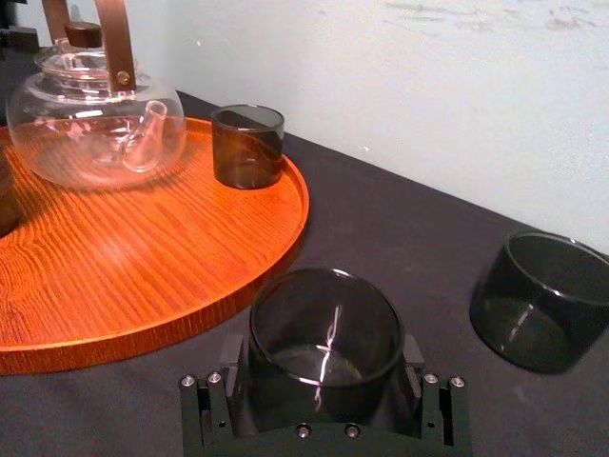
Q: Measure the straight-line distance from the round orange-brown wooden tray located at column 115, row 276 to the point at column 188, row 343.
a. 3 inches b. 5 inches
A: a
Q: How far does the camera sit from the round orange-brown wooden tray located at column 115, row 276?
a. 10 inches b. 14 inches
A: a
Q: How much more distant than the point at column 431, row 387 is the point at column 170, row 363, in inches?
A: 2 inches
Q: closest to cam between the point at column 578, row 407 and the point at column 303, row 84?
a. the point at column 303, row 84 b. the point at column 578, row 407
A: b
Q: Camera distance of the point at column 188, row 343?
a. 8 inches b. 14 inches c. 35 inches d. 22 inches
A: a
